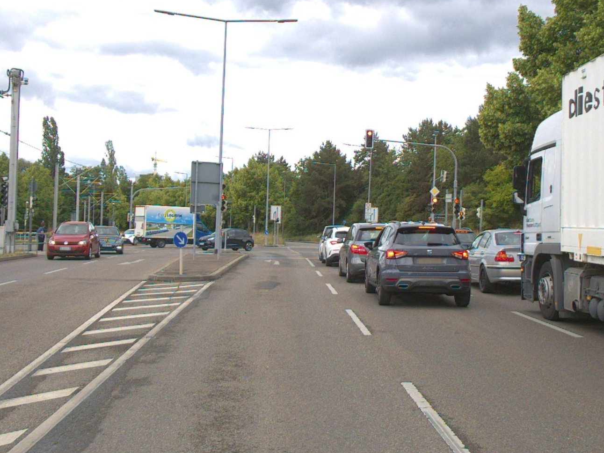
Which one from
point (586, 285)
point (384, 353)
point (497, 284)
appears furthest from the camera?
point (497, 284)

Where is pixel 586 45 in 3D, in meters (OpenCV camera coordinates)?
(10.72, -6.49, 28.47)

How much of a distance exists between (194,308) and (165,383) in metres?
6.28

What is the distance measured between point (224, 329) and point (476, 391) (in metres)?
4.65

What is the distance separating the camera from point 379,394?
685 centimetres

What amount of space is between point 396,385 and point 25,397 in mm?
3361

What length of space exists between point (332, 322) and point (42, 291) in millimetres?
7465

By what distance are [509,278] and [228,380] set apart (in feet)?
34.9

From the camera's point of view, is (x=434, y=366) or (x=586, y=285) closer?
(x=434, y=366)

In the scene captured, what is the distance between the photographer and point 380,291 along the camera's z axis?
1388 cm

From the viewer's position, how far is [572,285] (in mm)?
11437

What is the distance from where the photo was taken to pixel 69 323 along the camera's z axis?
11.2 metres

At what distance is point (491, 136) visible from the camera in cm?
2983

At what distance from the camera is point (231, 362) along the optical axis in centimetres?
828

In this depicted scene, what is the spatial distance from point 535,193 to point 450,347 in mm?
5013

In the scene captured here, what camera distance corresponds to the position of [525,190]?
13392mm

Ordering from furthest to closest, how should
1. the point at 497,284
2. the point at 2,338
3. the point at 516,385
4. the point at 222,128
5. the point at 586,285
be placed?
the point at 222,128 → the point at 497,284 → the point at 586,285 → the point at 2,338 → the point at 516,385

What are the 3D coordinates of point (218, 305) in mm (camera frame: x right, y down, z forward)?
(-1539, 1380, 13851)

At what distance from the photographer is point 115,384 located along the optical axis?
7167mm

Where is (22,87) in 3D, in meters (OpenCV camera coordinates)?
(-12.84, -6.08, 34.65)

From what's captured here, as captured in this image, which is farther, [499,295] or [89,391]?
[499,295]

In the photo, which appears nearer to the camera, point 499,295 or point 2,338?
point 2,338

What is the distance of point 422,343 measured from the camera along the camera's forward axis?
9.63 m
